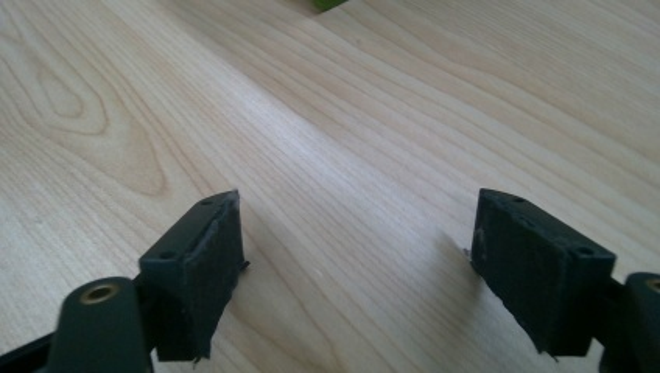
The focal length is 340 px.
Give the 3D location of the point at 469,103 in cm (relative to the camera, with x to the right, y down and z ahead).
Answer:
(5.7, -3.4, 13.7)

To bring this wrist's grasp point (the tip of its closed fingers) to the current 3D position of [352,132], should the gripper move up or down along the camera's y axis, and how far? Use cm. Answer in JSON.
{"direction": "up", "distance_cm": 2.9}

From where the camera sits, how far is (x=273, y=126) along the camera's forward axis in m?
0.128

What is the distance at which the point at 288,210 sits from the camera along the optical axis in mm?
113

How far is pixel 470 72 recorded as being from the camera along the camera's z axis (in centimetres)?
14.5

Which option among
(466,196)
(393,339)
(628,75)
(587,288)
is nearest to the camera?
(587,288)

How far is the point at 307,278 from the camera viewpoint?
0.103 metres

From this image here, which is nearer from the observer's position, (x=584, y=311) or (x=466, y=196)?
(x=584, y=311)

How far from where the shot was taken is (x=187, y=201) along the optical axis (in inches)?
4.45

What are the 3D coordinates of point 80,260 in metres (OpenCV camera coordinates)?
(-0.076, 0.022, 0.103)

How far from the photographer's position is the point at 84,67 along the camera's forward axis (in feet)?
0.455

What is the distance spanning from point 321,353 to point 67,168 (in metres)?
0.107

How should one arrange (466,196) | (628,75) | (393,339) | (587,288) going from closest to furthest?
1. (587,288)
2. (393,339)
3. (466,196)
4. (628,75)

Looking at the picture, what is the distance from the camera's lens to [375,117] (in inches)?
5.21

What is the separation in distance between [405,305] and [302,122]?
0.245ft

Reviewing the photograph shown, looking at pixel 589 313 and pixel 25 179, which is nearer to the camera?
pixel 589 313

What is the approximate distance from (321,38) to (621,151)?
130 mm

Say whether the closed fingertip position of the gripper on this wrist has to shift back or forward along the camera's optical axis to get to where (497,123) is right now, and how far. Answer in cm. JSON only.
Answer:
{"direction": "forward", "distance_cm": 2.1}

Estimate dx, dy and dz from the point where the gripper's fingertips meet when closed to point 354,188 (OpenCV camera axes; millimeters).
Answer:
(0, -8, 5)

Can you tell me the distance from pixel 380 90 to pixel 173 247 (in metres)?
0.104

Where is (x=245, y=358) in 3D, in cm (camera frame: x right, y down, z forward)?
(-2.3, 4.7, 9.3)

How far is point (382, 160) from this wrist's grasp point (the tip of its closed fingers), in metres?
0.023

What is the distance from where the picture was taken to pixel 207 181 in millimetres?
117

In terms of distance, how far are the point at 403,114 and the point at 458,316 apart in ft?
0.248

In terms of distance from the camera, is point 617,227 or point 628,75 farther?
point 628,75

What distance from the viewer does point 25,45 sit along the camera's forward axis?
0.143m
